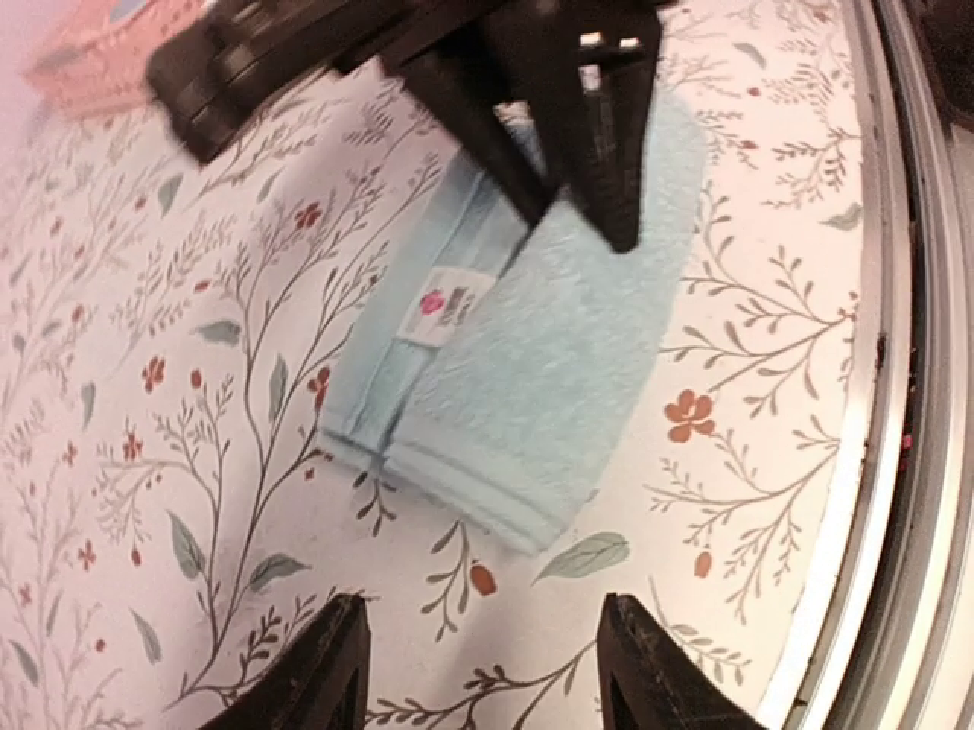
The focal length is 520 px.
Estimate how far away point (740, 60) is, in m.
0.228
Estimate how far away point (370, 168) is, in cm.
23.3
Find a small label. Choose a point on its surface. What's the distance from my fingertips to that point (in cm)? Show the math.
Where the fingertips would meet: at (483, 619), depth ≈ 9.4 cm
Small label: at (451, 292), depth ≈ 17.2 cm
Ahead = object depth - fingertip depth = 17.2 - 9.4 = 7.8 cm
Right of the fingertips ≈ -1.1 cm
Down from the fingertips ≈ -7.3 cm
Straight-line distance = √(ahead² + right² + down²) = √(7.8² + (-1.1)² + (-7.3)²) = 10.7 cm
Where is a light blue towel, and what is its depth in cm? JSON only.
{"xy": [515, 417], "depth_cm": 11.5}
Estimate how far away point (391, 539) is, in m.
0.164
